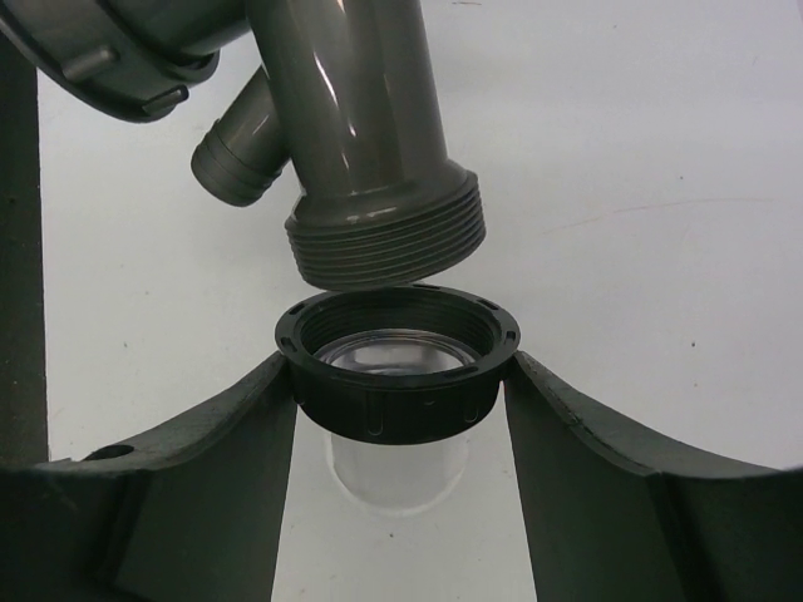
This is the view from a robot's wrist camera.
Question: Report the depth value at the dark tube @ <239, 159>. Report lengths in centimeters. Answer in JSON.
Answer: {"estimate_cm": 13.2}

